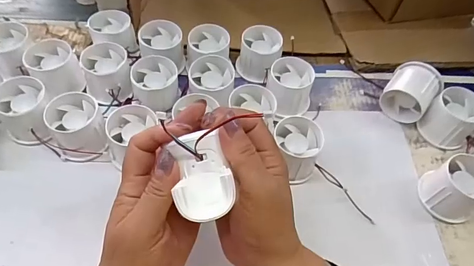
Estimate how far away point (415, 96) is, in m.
0.402
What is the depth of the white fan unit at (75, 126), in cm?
37.7
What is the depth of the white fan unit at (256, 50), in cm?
45.8
